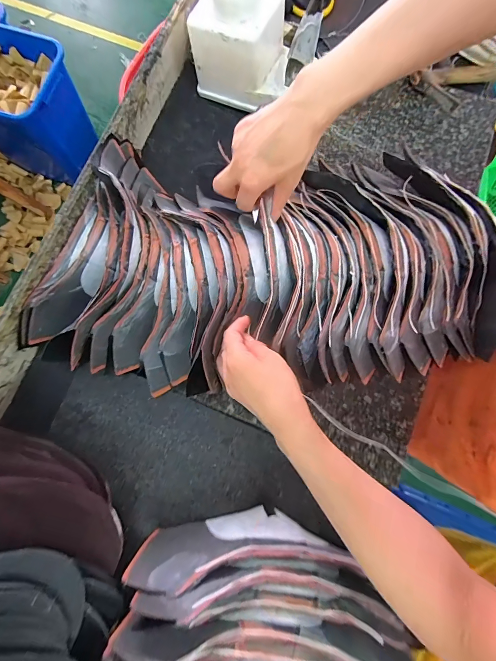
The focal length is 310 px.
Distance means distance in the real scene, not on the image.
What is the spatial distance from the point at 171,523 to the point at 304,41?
27.49 inches

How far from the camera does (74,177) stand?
3.892ft

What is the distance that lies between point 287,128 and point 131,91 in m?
0.299

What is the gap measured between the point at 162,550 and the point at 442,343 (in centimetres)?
45.6

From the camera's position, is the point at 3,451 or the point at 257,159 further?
the point at 3,451

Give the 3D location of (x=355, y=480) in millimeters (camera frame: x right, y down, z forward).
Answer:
(96, 136, 316)

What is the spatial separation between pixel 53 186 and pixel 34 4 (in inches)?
43.78

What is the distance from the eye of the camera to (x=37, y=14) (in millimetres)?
1329

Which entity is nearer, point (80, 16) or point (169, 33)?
point (169, 33)

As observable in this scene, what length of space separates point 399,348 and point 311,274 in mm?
155

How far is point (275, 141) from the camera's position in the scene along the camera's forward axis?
0.284 m

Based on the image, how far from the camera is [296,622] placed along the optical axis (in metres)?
0.377

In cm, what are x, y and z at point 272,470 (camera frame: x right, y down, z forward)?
(2.9, 18.7, 45.1)

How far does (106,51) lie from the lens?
1.271 metres

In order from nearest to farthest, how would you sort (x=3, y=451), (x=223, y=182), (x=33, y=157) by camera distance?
(x=223, y=182) < (x=3, y=451) < (x=33, y=157)

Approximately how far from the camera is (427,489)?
3.943 feet

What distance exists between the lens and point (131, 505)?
0.429 meters

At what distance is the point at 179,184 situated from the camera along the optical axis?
494 mm

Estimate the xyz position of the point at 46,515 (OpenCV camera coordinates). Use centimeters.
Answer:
(-23.5, 21.1, 36.1)

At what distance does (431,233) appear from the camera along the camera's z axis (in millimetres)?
433

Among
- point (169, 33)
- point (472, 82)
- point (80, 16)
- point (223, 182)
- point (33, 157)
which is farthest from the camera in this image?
point (80, 16)

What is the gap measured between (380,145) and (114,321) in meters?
0.507

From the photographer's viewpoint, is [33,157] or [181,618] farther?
[33,157]
